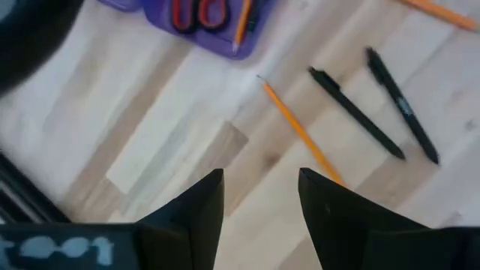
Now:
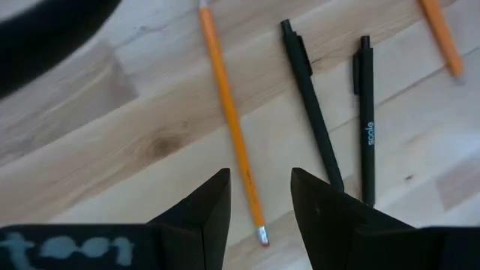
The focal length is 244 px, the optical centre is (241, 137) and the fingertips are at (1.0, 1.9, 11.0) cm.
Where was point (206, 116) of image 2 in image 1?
[287, 136]
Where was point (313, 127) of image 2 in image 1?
[357, 118]
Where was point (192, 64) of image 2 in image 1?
[269, 113]
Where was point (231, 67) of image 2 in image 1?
[290, 105]
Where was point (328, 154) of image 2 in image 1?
[377, 131]
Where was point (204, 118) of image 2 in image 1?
[286, 137]
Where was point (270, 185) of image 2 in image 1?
[344, 164]
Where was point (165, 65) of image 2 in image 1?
[257, 119]
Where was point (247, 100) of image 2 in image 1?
[306, 118]
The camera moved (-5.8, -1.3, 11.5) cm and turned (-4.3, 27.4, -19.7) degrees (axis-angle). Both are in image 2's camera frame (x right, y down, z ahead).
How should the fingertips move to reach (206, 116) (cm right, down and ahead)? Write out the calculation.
In image 1: (287, 136)
Lens distortion: small
With the camera's turn undone = (287, 136) rotated by (4.3, -27.4, 19.7) degrees = (171, 113)
Parallax in x = 171 − 206 = -35 px
Pixels from centre = 171 − 241 = -70 px
Depth = (focal length × move right − pixels from centre × move ahead) / parallax = (244 × (-5.8) − (-70) × 11.5) / (-35) = (-1415.2 − (-805)) / (-35) = -610.2 / (-35) = 17.4 cm
Right of the camera = (x − centre x) × depth / focal length = (206 − 241) × 17.4 / 244 = -2.5 cm
Down from the camera = (y − centre y) × depth / focal length = (116 − 137) × 17.4 / 244 = -1.5 cm
Offset = (right, down, depth) − fingertips = (-2.5, -1.5, 17.4) − (1.0, 1.9, 11.0) = (-3.5, -3.4, 6.4) cm
Between the fingers? no
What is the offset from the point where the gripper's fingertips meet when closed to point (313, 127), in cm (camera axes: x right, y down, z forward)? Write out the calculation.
In image 1: (357, 118)
Lens distortion: small
With the camera's turn undone = (357, 118) rotated by (4.3, -27.4, 19.7) degrees = (237, 120)
Parallax in x = 237 − 313 = -76 px
Pixels from centre = 237 − 241 = -4 px
Depth = (focal length × move right − pixels from centre × move ahead) / parallax = (244 × (-5.8) − (-4) × 11.5) / (-76) = (-1415.2 − (-46)) / (-76) = -1369.2 / (-76) = 18.0 cm
Right of the camera = (x − centre x) × depth / focal length = (313 − 241) × 18.0 / 244 = 5.3 cm
Down from the camera = (y − centre y) × depth / focal length = (127 − 137) × 18.0 / 244 = -0.7 cm
Offset = (right, down, depth) − fingertips = (5.3, -0.7, 18.0) − (1.0, 1.9, 11.0) = (4.3, -2.6, 7.0) cm
Between the fingers? no
